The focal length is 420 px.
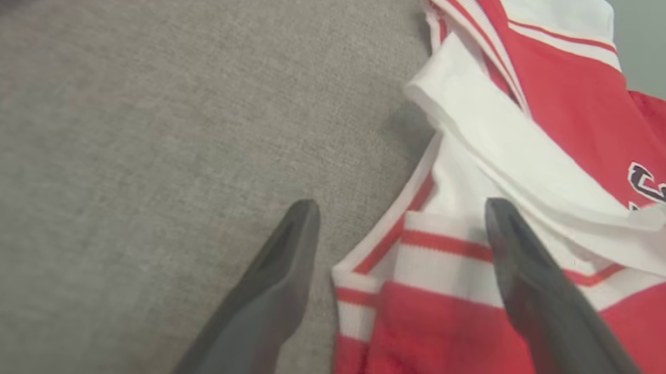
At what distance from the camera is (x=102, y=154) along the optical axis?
11.1 cm

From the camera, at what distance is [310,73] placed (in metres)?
0.148

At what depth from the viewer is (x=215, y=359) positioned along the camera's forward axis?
6.6cm

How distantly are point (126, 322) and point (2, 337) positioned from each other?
20 mm

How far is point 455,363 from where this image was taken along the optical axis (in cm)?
10.4

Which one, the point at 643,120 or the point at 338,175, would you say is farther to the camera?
the point at 643,120

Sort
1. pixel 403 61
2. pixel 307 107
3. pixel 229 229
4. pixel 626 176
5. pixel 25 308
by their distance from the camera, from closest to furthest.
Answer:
1. pixel 25 308
2. pixel 229 229
3. pixel 307 107
4. pixel 403 61
5. pixel 626 176

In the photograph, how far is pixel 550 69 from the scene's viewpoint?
0.712 feet

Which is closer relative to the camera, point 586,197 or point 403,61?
point 586,197

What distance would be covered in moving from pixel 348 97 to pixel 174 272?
0.264 feet

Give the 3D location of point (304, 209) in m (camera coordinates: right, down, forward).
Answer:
(-0.006, 0.005, 0.101)

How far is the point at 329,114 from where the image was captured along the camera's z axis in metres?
0.143

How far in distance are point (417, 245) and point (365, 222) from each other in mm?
22

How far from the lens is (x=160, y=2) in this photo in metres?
0.140

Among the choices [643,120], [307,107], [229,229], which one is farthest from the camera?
[643,120]

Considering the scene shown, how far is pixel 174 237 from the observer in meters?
0.107

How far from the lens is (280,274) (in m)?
0.082

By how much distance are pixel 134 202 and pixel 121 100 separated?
3.0 cm

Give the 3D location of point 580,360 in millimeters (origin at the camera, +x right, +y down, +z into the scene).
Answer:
(38, 27, 59)

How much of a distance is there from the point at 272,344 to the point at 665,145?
0.937 feet

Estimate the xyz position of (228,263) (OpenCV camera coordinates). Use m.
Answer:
(-0.025, 0.019, 0.109)

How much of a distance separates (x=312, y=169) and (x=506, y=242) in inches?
2.52
